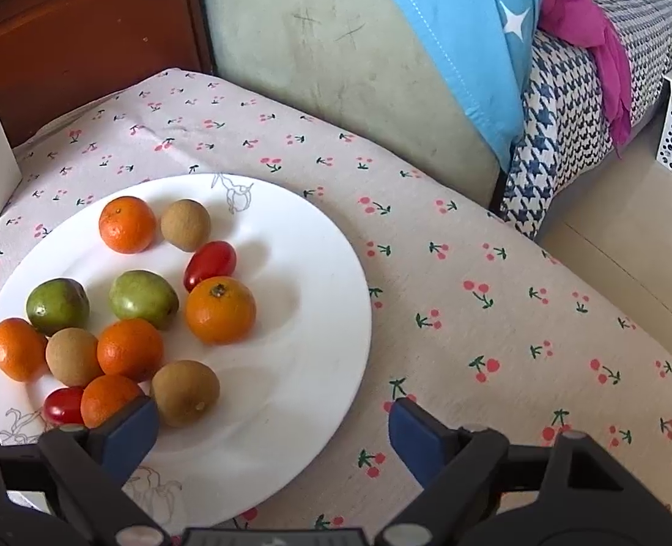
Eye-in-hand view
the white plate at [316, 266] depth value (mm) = 221
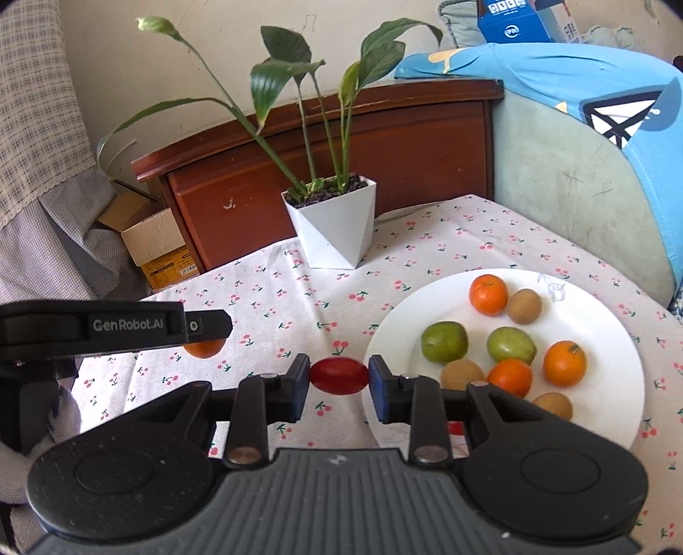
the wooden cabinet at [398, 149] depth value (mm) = 379
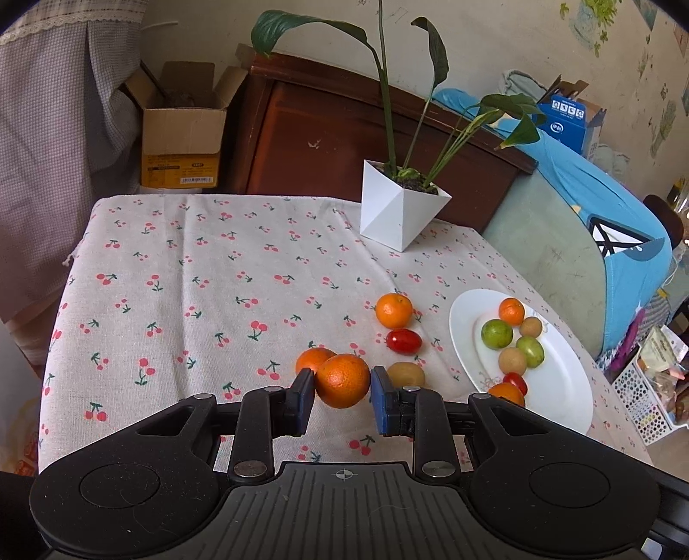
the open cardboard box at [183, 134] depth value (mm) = 375
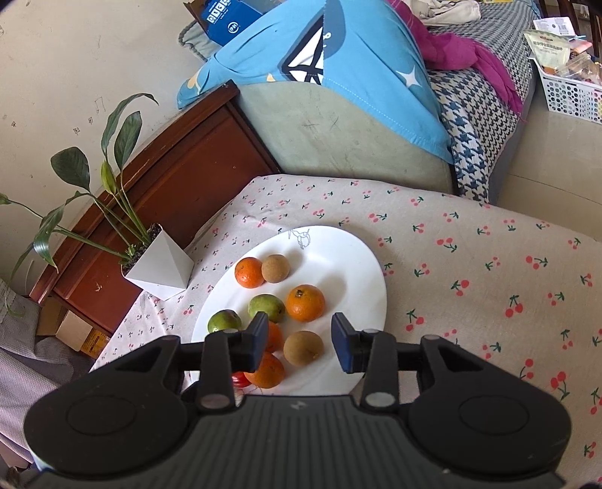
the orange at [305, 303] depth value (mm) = 214
